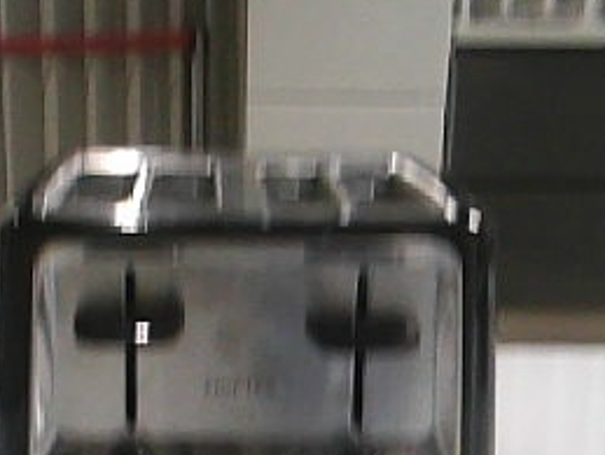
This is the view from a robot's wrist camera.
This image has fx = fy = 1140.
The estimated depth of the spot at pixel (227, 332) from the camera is 56.1 cm.
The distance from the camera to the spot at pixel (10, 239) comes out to 55.2 cm.
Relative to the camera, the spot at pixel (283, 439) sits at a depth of 57.4 cm.
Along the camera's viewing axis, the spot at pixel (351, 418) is 57.3 cm out.
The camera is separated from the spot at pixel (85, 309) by 55.3 cm.
